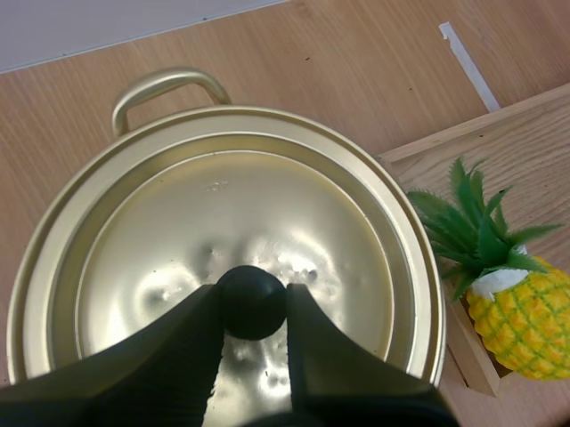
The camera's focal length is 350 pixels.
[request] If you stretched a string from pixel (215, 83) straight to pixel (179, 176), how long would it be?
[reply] Roughly 0.043 metres
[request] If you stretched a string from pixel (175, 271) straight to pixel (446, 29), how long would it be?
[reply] Roughly 0.290 metres
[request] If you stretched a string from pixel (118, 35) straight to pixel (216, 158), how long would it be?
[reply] Roughly 0.157 metres
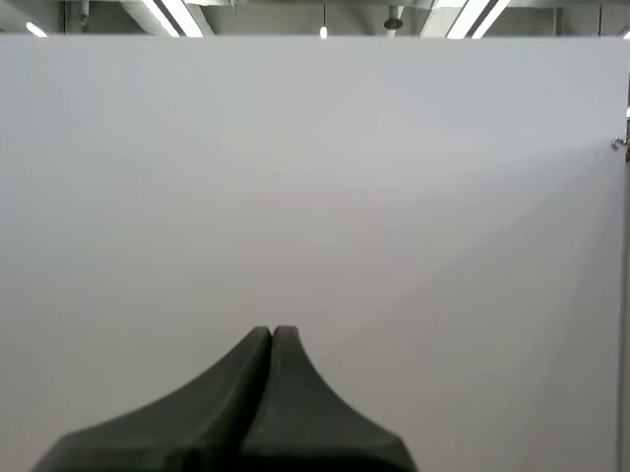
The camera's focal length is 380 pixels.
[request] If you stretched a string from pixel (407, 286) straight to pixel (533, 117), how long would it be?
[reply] Roughly 0.319 metres
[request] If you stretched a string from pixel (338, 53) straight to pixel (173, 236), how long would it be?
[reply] Roughly 0.374 metres
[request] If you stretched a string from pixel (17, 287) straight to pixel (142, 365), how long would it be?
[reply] Roughly 0.232 metres
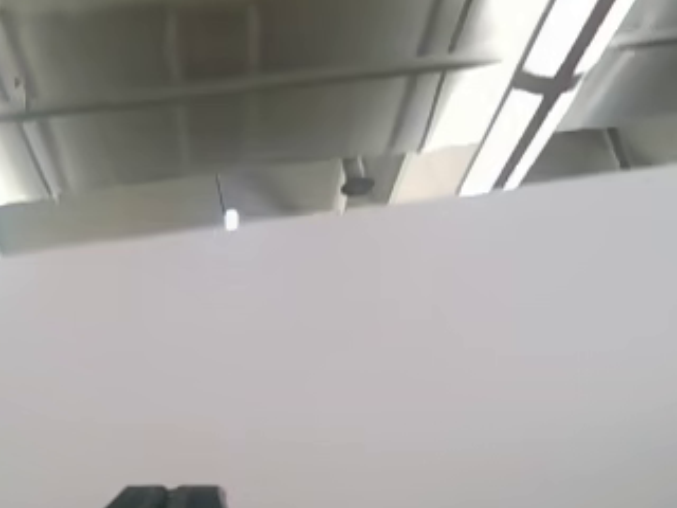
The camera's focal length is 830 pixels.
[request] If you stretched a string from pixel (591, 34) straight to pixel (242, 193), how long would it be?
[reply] Roughly 2.010 metres
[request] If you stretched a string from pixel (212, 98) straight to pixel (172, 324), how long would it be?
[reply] Roughly 2.006 metres
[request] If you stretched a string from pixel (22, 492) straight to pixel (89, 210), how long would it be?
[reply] Roughly 3.019 metres
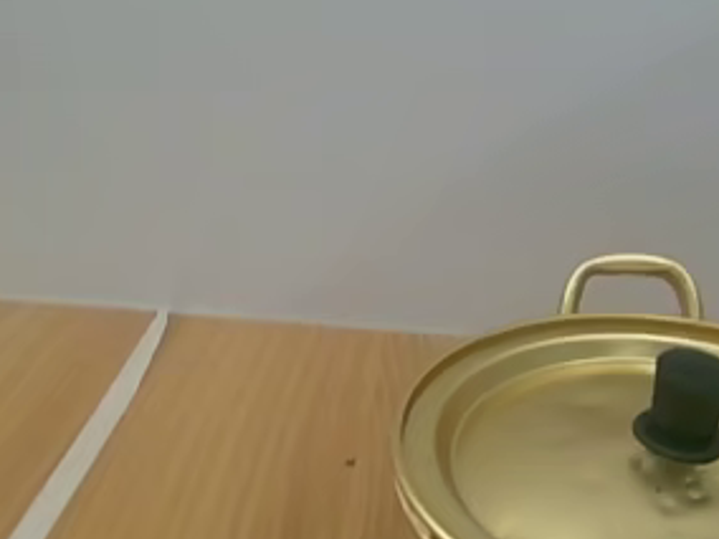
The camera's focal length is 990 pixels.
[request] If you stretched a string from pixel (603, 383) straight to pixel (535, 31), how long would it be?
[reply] Roughly 0.180 metres
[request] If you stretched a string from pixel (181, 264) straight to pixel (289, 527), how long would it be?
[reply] Roughly 0.184 metres
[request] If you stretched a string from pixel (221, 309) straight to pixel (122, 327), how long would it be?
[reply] Roughly 0.048 metres
